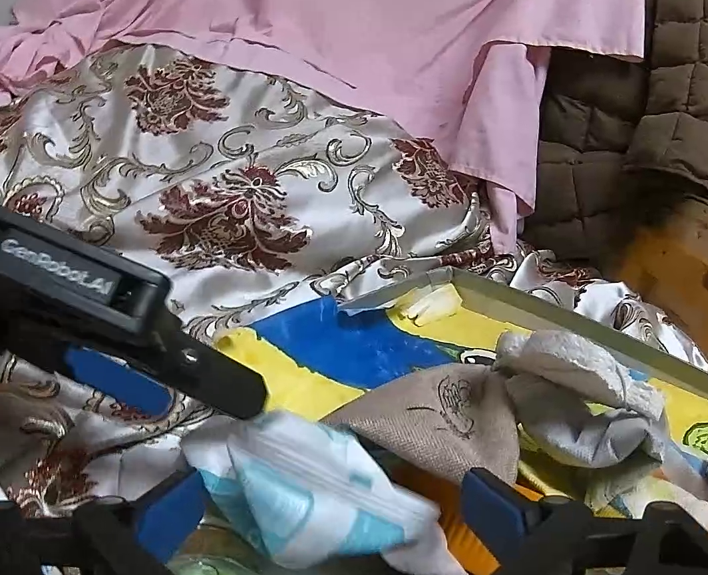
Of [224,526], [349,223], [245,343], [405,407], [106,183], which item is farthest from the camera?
[349,223]

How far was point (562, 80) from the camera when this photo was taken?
2.247ft

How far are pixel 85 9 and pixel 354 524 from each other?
1.09m

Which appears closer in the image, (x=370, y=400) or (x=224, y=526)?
(x=224, y=526)

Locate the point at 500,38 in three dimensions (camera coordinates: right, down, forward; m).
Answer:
(0.226, -0.394, 0.677)

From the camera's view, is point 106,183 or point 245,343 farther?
point 106,183

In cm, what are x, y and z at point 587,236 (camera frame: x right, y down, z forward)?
(33.3, -8.1, 65.0)

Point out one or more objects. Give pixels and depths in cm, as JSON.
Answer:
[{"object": "grey rag", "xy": [577, 404], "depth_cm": 19.2}, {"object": "grey metal tray", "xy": [651, 355], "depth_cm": 32.7}, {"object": "brown quilted jacket", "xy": [695, 94], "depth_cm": 49.4}, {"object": "beige drawstring pouch", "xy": [448, 413], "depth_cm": 19.0}, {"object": "yellow-blue cartoon cloth", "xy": [329, 353], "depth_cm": 34.0}]

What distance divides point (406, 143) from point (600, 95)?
332 mm

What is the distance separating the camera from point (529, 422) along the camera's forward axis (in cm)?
19.6

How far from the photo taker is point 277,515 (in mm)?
130

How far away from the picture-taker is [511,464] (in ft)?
0.53

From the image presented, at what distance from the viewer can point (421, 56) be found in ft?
3.00

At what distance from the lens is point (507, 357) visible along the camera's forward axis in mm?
213

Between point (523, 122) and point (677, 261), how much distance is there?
0.30 metres

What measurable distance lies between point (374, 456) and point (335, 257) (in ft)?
1.16

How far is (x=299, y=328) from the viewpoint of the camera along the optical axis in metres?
0.34

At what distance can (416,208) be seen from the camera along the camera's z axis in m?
0.59
